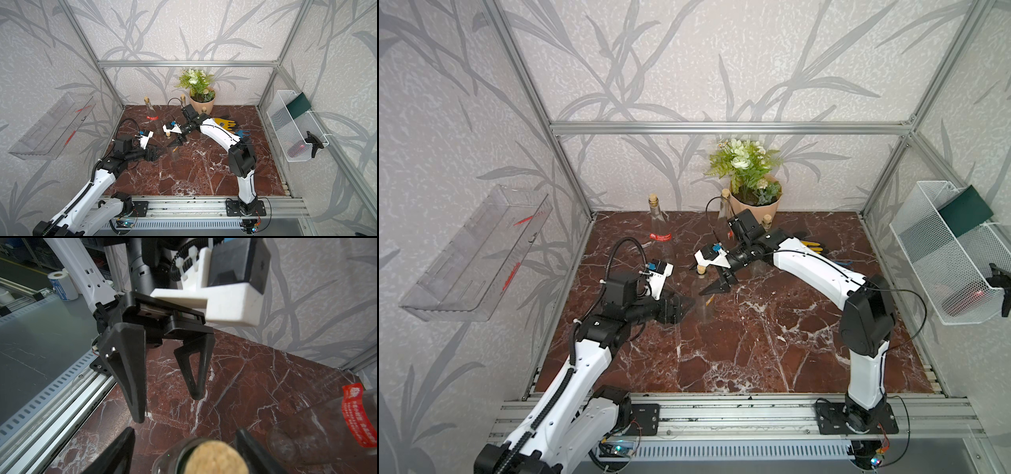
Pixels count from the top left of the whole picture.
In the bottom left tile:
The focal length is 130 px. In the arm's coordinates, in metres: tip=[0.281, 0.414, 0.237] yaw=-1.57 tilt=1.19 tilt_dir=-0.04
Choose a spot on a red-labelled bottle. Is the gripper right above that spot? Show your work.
Red-labelled bottle: pixel (316, 431)
Where the gripper would land: (173, 465)
Gap right in the image ~ 0.213 m
Gap up in the image ~ 0.031 m
Image right, in the arm's axes = (cos(yaw), sin(yaw)) = (cos(-1.57), sin(-1.57)) = (0.001, -1.000)
Image up, in the arm's axes = (-sin(yaw), cos(yaw)) = (1.000, 0.001)
Move = gap right * image right + gap up * image up = 0.213 * (0.001, -1.000) + 0.031 * (1.000, 0.001) = (0.031, -0.213) m
Target = tip + move = (0.281, 0.414) + (0.031, -0.213) = (0.312, 0.201) m
Distance to move = sqrt(0.031**2 + (-0.213)**2) = 0.215 m
Lined up (within 0.02 m)? 0.215 >= 0.02, so no
